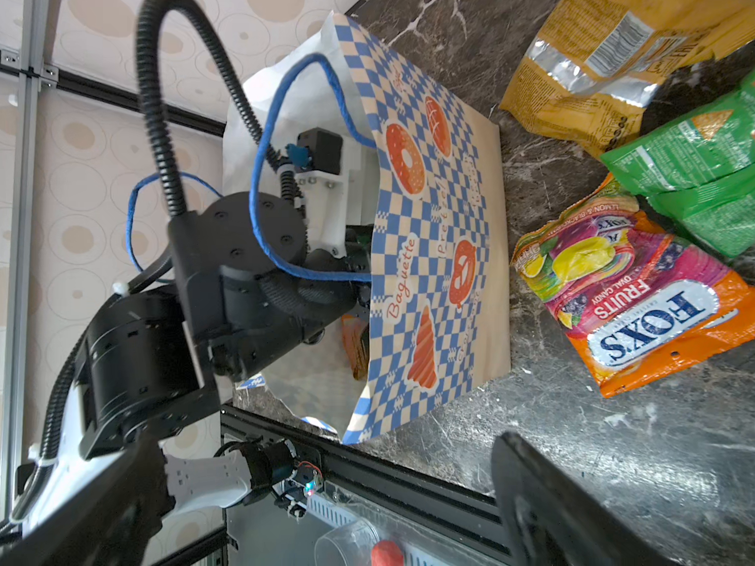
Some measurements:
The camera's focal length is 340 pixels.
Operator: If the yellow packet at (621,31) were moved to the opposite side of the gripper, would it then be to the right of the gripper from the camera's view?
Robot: no
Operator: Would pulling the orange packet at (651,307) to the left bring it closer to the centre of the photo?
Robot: yes
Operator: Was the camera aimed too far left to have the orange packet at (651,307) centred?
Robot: yes
